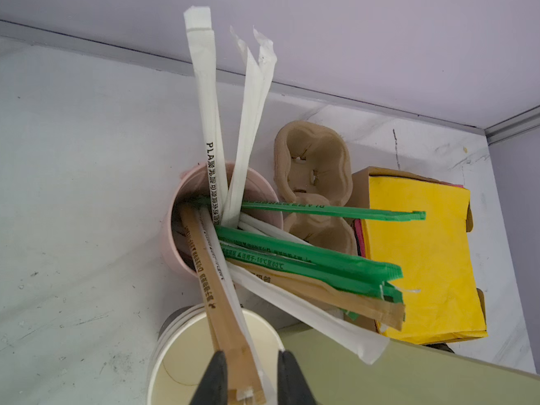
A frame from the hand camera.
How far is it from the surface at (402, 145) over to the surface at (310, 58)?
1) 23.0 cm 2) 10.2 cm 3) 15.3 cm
1
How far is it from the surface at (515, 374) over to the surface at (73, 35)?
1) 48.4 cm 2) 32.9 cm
1
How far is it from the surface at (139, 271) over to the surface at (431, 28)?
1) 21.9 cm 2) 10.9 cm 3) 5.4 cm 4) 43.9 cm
4
